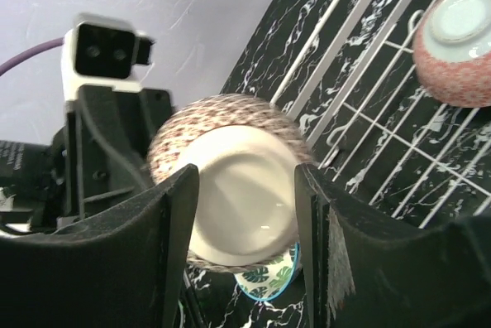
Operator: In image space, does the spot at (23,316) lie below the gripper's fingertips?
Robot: yes
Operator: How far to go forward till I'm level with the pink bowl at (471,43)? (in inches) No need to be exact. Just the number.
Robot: 5
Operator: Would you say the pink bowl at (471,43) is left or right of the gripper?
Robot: right
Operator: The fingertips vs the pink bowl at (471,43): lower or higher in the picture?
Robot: lower
